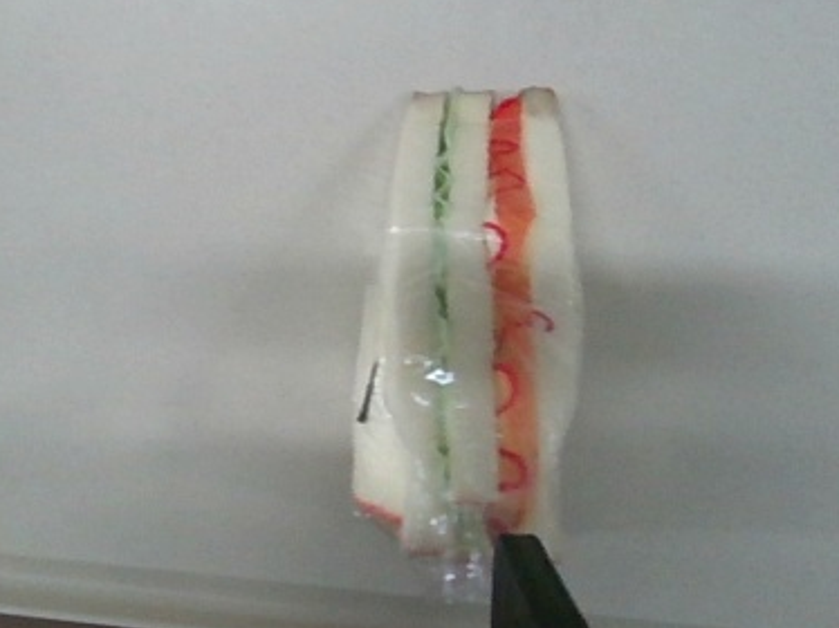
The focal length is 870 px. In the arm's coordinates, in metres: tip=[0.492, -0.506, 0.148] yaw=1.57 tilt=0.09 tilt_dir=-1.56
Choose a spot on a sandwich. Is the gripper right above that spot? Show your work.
Sandwich: at (463, 315)
Where the gripper would land: (307, 350)
Offset right in the picture ≈ 0.047 m
Offset up in the picture ≈ 0.029 m
Picture right, in the arm's axes = (cos(yaw), sin(yaw)) = (cos(1.57), sin(1.57)) = (0.001, 1.000)
Picture up, in the arm's axes = (-sin(yaw), cos(yaw)) = (-1.000, 0.001)
Move = offset right · picture right + offset up · picture up = 0.047 · (0.001, 1.000) + 0.029 · (-1.000, 0.001) = (-0.029, 0.047) m
Target = tip + move = (0.492, -0.506) + (-0.029, 0.047) = (0.463, -0.459) m
Distance to move = √((-0.029)² + 0.047²) = 0.055 m
Lined up (within 0.02 m)? 0.055 ≥ 0.02, so no
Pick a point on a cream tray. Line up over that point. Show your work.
Cream tray: at (149, 167)
Where the gripper would land: (307, 350)
Offset right in the picture ≈ -0.053 m
Offset up in the picture ≈ 0.064 m
Picture right, in the arm's axes = (cos(yaw), sin(yaw)) = (cos(1.57), sin(1.57)) = (0.001, 1.000)
Picture up, in the arm's axes = (-sin(yaw), cos(yaw)) = (-1.000, 0.001)
Move = offset right · picture right + offset up · picture up = -0.053 · (0.001, 1.000) + 0.064 · (-1.000, 0.001) = (-0.064, -0.053) m
Target = tip + move = (0.492, -0.506) + (-0.064, -0.053) = (0.428, -0.559) m
Distance to move = √((-0.064)² + (-0.053)²) = 0.083 m
Lined up before the move (within 0.02 m)? 0.083 ≥ 0.02, so no
